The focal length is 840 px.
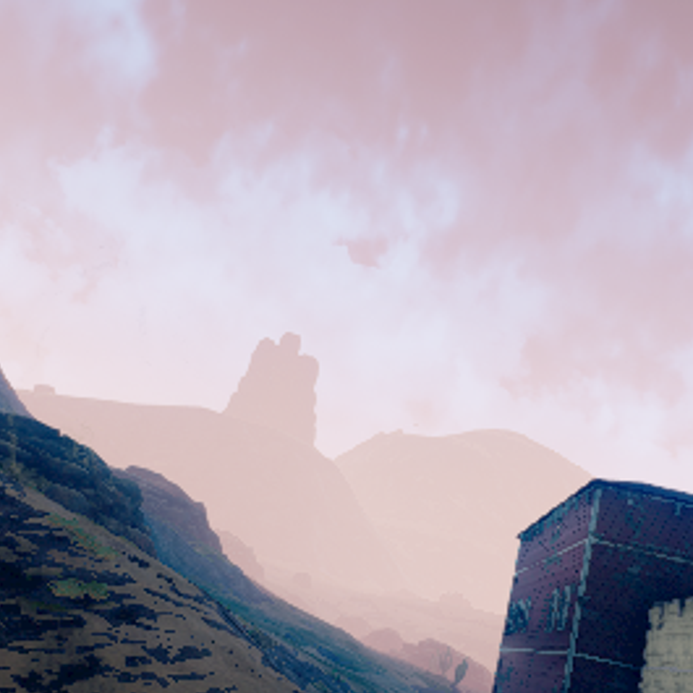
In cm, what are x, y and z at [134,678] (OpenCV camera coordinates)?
(-408, 663, 1639)

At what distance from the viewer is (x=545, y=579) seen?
3487 cm

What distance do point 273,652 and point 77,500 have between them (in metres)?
11.9

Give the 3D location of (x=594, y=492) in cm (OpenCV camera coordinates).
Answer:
(915, 548, 2933)

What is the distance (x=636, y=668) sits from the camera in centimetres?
2704

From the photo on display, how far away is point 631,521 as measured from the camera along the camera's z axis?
28790 millimetres

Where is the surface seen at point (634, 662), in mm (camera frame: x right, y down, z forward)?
(10003, 11043, 27125)

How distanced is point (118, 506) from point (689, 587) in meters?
23.0

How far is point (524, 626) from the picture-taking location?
36679 mm

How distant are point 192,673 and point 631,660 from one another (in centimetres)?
1677

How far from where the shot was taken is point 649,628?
85.3 feet

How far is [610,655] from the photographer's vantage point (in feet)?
89.4

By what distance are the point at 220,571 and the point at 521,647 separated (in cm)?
3558

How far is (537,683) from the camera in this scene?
31307mm

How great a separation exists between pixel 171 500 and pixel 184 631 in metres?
57.3

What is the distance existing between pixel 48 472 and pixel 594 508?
20.5 meters

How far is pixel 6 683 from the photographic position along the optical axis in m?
14.9

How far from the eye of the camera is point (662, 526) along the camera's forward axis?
28685 mm
